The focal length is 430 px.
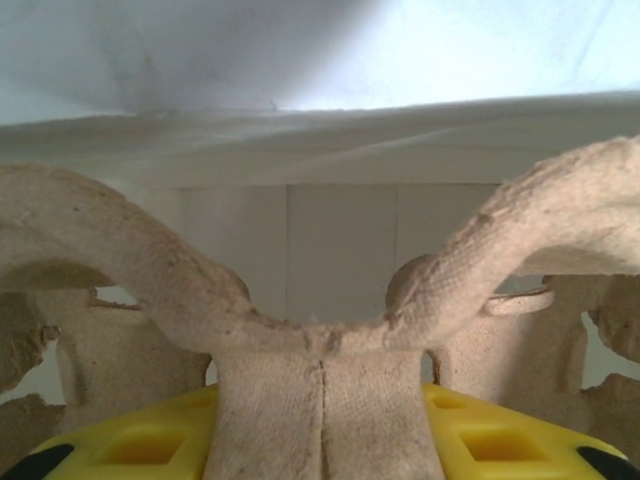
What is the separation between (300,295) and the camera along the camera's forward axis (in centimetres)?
27.8

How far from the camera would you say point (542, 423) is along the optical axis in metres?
0.069

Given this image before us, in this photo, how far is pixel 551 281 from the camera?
0.096m

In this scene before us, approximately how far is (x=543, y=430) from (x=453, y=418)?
1.4 cm

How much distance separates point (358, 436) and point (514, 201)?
0.131ft

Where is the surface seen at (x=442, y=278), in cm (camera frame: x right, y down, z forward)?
(1.7, 0.5, 6.0)

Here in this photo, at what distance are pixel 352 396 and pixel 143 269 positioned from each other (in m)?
0.034

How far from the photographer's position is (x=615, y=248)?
77mm

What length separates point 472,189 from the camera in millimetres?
269

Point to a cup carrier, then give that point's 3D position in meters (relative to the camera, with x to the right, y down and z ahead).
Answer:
(323, 342), at (0.001, 0.014, 0.060)

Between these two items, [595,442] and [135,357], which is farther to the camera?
[135,357]

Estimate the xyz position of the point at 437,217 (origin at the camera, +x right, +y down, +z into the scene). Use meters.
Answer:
(0.075, -0.014, 0.271)

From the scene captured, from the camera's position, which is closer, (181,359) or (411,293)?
(411,293)

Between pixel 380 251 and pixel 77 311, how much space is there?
20.7cm

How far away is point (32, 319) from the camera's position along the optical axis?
8.9 centimetres

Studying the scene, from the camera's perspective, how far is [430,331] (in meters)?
0.061

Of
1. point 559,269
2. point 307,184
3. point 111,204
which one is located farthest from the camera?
point 307,184

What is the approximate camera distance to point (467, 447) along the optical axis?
0.225 feet
